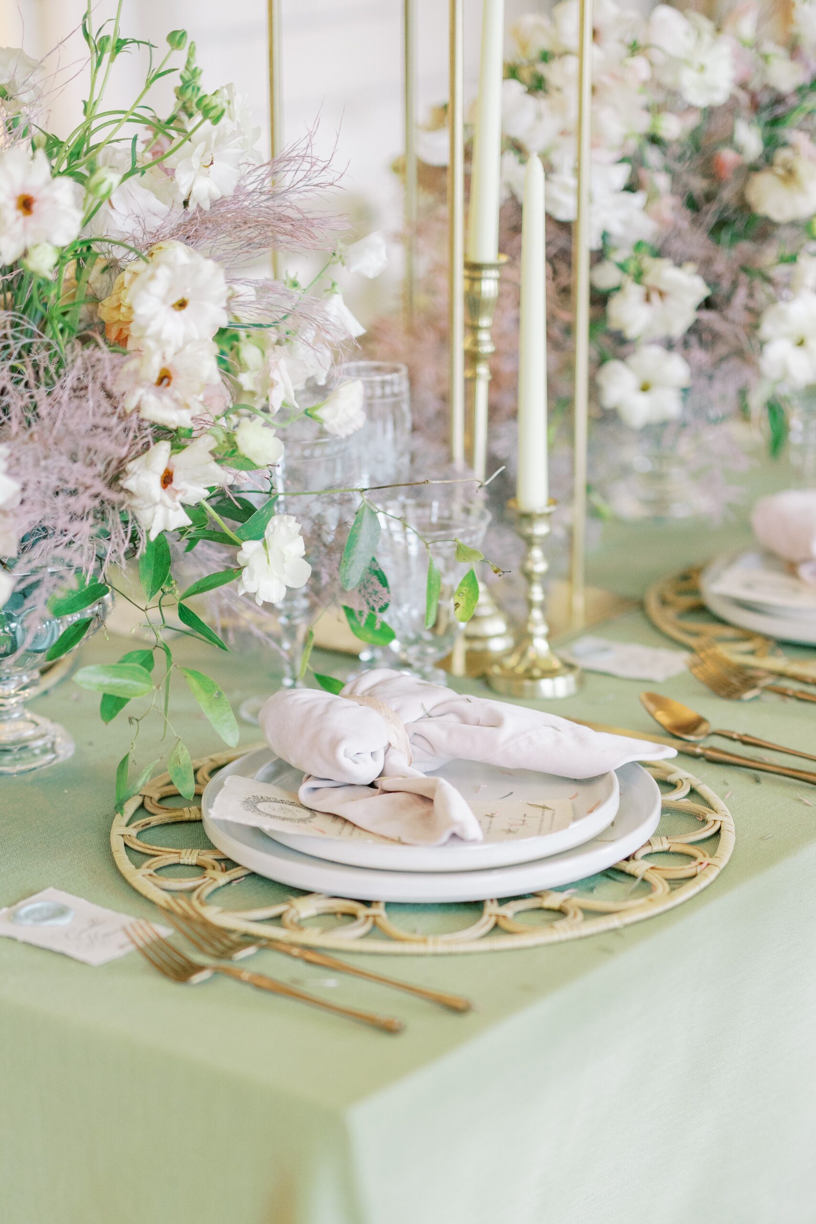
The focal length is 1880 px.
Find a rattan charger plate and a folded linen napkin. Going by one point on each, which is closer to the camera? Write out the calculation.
Rattan charger plate: at (423, 925), depth ≈ 99.9 cm
Folded linen napkin: at (420, 738), depth ≈ 113.5 cm
Comparison: 99.9 < 113.5
Answer: rattan charger plate
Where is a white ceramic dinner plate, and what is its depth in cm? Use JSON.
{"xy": [437, 881], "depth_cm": 99.8}
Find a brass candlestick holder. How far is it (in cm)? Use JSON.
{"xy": [475, 438], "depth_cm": 149.7}
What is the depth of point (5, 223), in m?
1.00
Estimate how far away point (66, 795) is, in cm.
120.5
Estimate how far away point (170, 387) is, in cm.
103.7
